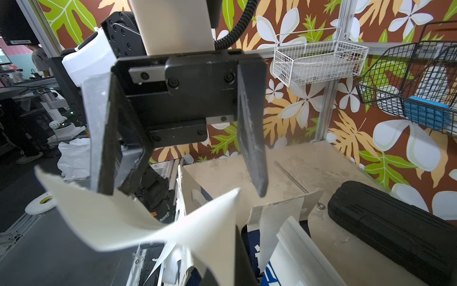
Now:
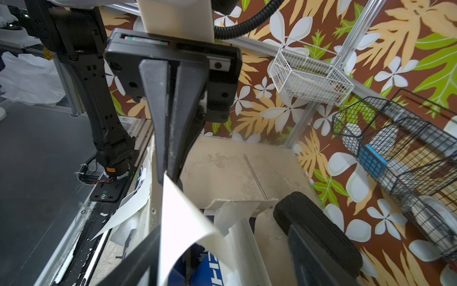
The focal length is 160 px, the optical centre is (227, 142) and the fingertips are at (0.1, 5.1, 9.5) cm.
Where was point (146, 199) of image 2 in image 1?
[183, 226]
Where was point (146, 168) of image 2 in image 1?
[179, 197]
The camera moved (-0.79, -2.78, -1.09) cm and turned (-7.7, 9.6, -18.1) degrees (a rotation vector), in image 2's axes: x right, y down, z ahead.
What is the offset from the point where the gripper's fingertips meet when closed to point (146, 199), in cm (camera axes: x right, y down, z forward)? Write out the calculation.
Same point in image 1: (183, 226)
Lens distortion: small, but non-square pixels can throw off triangulation
Estimated depth ≈ 22.9 cm
Right of the camera ≈ -11.6 cm
Down from the camera ≈ 7.6 cm
Offset = (right, down, depth) − fingertips = (-11.6, 7.6, 22.9) − (0.1, 5.1, 9.5) = (-11.7, 2.5, 13.4) cm
Between the fingers? no
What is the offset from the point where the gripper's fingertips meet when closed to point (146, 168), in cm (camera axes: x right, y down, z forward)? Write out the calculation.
Same point in image 1: (179, 197)
Lens distortion: small, but non-square pixels can throw off triangulation
Estimated depth ≈ 30.1 cm
Right of the camera ≈ -15.3 cm
Down from the camera ≈ 4.5 cm
Offset = (right, down, depth) − fingertips = (-15.3, 4.5, 30.1) − (0.1, 5.1, 9.5) = (-15.4, -0.6, 20.6) cm
Between the fingers? no
